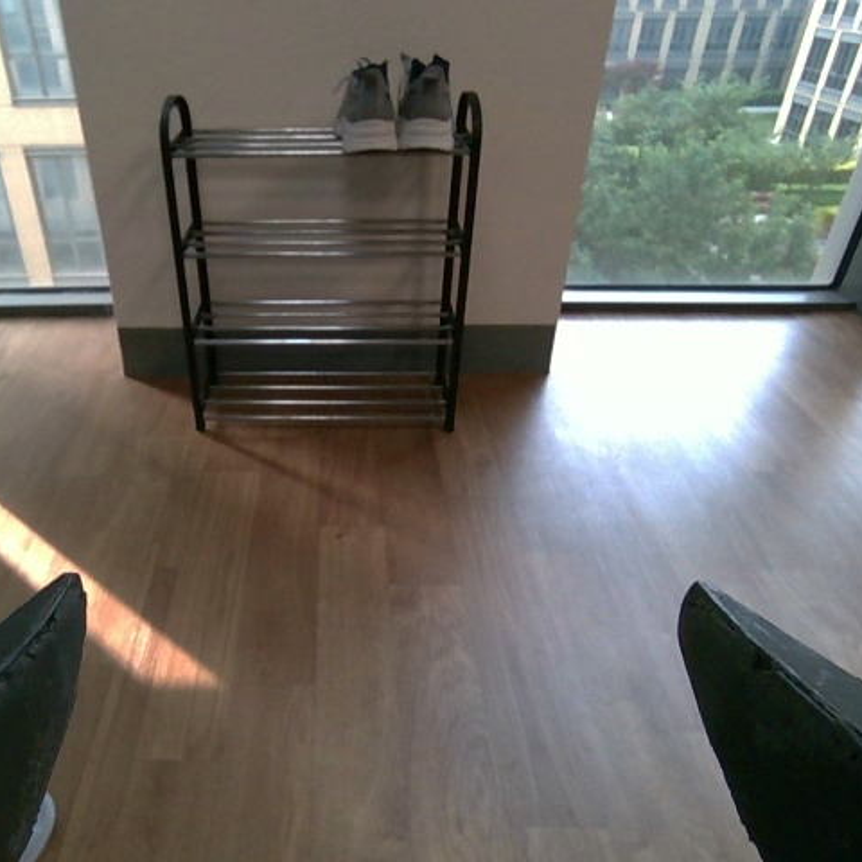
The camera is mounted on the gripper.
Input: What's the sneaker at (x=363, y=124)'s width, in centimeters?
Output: 8.8 cm
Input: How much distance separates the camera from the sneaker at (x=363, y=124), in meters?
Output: 1.243 m
